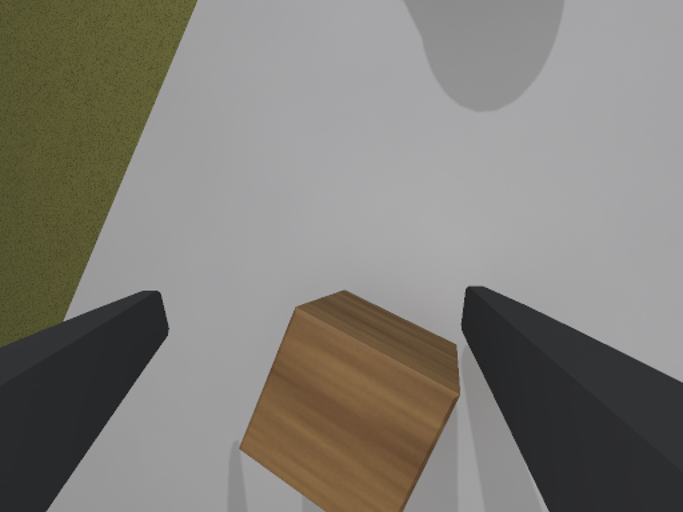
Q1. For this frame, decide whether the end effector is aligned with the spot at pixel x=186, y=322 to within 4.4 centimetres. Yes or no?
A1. no

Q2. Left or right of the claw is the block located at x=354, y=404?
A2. right

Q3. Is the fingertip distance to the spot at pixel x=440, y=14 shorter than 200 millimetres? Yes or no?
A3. yes

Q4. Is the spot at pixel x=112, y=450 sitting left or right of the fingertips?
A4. left

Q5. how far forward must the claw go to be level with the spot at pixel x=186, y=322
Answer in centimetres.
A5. 4

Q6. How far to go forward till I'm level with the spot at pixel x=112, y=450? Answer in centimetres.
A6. 3

